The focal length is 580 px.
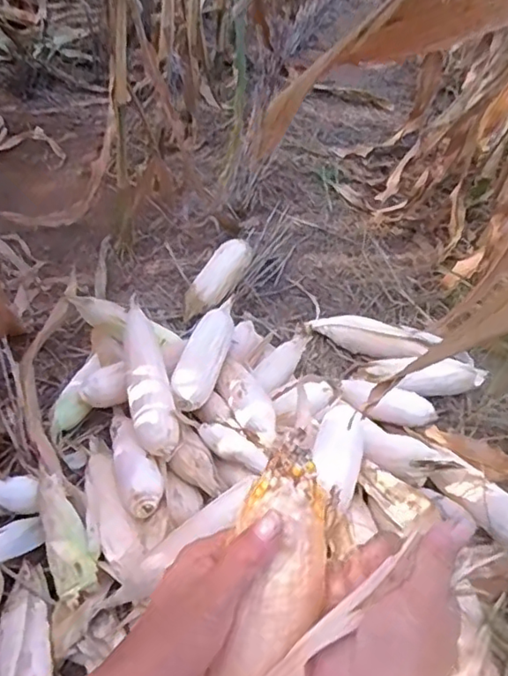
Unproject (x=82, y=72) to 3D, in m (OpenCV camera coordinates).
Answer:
(-0.539, -0.835, 1.808)

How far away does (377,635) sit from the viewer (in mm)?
307

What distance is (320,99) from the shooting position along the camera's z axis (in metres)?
1.95

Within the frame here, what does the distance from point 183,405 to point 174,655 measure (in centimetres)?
55.4

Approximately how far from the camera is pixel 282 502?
335mm

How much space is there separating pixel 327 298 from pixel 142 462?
0.59 m

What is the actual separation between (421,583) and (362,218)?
3.978ft

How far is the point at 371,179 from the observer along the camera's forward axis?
160.8 centimetres

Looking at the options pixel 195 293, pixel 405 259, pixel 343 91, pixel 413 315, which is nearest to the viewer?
pixel 195 293

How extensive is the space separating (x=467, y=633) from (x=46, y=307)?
2.907 feet

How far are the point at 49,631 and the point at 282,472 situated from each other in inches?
20.03

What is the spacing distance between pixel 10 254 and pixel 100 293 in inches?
7.64

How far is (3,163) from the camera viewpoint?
148.3cm

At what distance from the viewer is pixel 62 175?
1.45 metres

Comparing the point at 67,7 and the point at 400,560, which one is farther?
the point at 67,7

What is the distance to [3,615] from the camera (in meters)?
0.68

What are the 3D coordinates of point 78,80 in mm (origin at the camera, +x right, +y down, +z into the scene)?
(-554, -811, 1810)

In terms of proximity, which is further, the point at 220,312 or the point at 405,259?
the point at 405,259

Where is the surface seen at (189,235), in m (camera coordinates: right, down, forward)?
(-0.147, -0.232, 1.310)

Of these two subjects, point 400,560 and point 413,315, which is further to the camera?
point 413,315

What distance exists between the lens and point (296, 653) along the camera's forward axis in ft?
1.06

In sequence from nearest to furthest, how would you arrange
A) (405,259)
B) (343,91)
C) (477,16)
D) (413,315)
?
(477,16) → (413,315) → (405,259) → (343,91)

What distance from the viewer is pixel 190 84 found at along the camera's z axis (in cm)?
136.3
